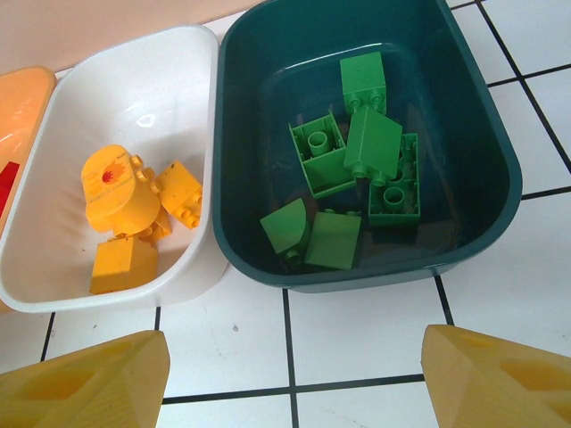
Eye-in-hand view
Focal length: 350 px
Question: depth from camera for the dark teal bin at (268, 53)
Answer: 12.4 in

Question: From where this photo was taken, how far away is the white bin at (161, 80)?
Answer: 13.7 in

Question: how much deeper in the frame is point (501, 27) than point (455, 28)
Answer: 3.0 in

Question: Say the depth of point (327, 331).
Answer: 8.9 in

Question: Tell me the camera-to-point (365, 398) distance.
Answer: 8.0 in

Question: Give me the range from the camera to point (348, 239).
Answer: 9.0 in

